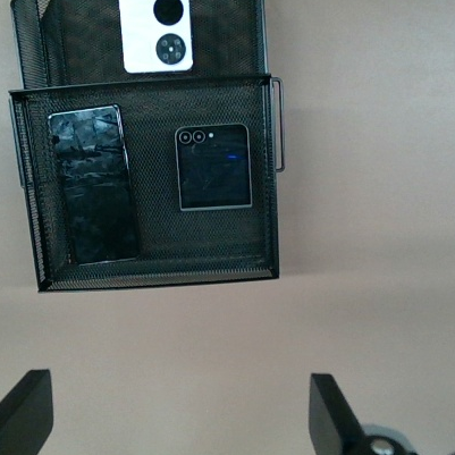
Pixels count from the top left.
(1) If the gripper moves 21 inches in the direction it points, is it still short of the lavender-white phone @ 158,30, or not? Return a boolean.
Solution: false
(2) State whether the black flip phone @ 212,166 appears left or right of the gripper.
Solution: right
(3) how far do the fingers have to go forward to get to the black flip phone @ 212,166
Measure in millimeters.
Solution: approx. 277 millimeters
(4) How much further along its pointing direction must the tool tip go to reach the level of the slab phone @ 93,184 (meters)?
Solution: approx. 0.289 meters
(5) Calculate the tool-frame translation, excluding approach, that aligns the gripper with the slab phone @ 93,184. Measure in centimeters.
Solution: left: 10.8 centimeters, up: 6.7 centimeters
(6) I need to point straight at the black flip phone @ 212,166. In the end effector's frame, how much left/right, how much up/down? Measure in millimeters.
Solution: right: 12 millimeters, up: 85 millimeters
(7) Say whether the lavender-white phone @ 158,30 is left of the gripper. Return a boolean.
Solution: true
